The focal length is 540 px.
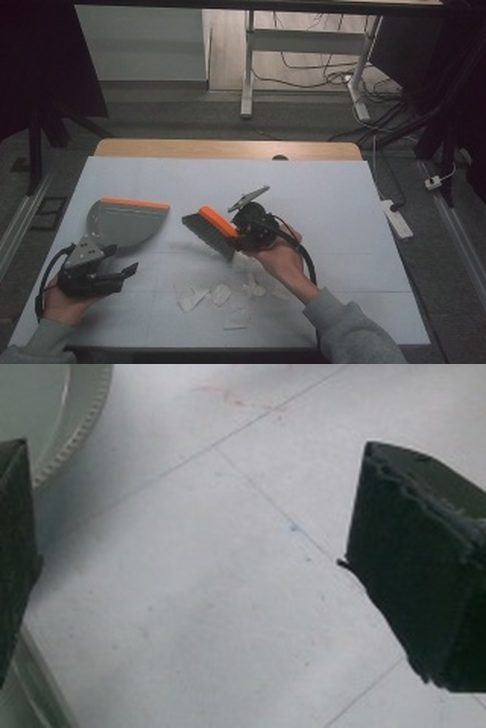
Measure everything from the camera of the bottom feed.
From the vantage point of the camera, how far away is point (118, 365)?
21.1cm

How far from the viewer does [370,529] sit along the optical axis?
0.352 ft

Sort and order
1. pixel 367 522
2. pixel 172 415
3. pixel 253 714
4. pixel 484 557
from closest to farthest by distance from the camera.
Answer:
pixel 484 557
pixel 367 522
pixel 253 714
pixel 172 415

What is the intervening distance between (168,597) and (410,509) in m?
0.088

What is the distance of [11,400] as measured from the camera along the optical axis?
194 millimetres

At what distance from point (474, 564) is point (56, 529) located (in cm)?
12.8

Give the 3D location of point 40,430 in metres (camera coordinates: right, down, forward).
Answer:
(-0.074, -0.042, 0.188)

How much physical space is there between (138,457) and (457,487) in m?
0.120

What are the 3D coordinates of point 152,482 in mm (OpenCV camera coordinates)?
(-31, -22, 184)

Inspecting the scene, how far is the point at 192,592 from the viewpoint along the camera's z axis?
0.165 meters

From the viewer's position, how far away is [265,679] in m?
0.155

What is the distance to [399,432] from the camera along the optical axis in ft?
0.684

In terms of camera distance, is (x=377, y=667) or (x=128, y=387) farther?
(x=128, y=387)

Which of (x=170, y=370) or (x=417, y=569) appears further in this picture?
(x=170, y=370)

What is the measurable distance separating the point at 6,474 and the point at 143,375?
13.2 centimetres

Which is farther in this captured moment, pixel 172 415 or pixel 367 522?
pixel 172 415

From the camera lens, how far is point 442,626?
0.288 ft

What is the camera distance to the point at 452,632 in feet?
0.281

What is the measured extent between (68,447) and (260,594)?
7.2cm

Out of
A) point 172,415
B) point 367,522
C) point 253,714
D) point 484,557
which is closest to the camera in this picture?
point 484,557

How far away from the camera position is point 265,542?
0.583 feet

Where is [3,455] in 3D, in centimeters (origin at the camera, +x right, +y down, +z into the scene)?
(-4.5, -1.7, 9.5)
